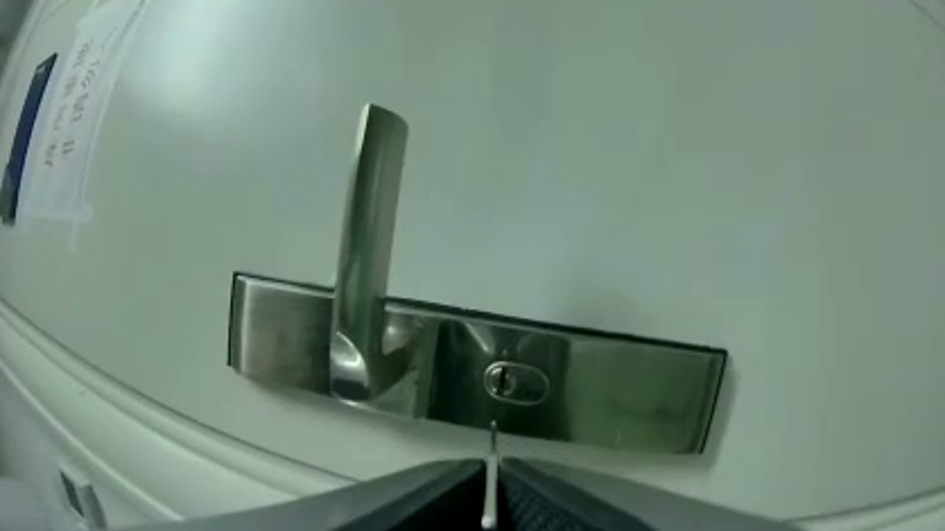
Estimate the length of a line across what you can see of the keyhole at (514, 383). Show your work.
Physical span ≈ 3.7 cm
Edge pixels: (482, 379), (547, 387)
Apparent span = sqrt((547 - 482)^2 + (387 - 379)^2) = 65 px
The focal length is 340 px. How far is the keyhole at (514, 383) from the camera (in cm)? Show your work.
Depth = focal length * physical span / apparent span = 340 * 3.7 / 65 = 19.4 cm
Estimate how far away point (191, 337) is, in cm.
21.5
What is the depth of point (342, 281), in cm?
13.6
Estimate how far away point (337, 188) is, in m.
0.202
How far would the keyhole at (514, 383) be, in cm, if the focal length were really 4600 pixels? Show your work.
Depth = focal length * physical span / apparent span = 4600 * 3.7 / 65 = 261.8 cm
